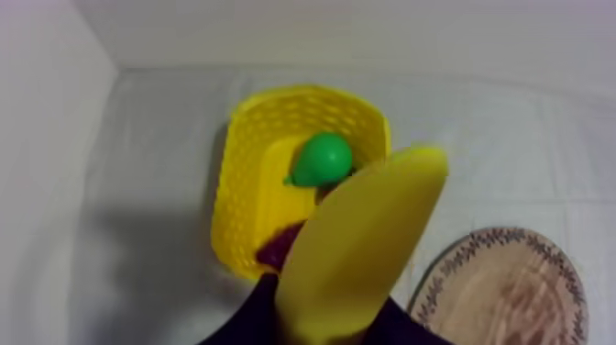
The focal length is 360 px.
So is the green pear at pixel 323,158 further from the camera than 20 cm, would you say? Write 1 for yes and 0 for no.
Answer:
1
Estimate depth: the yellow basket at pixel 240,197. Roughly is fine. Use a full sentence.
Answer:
The range from the camera to the yellow basket at pixel 240,197 is 46 cm.
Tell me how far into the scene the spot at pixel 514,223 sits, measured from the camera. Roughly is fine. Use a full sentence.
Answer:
The z-distance from the camera to the spot at pixel 514,223 is 48 cm.
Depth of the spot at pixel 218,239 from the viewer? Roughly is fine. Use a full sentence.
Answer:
The photo places the spot at pixel 218,239 at a depth of 41 cm.
